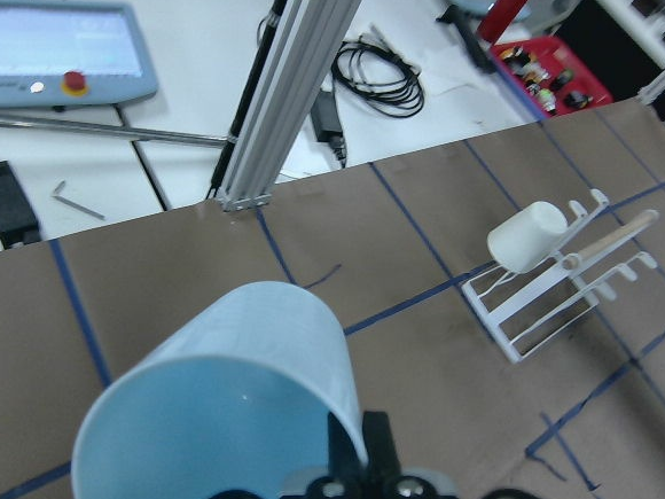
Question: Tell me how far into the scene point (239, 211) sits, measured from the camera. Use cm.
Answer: ~71 centimetres

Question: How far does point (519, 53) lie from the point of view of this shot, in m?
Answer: ~1.35 metres

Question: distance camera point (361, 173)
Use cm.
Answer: ~85 centimetres

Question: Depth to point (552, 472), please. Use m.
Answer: ~0.68 metres

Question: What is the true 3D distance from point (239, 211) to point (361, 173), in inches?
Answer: ~9 inches

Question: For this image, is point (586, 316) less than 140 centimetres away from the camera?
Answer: yep

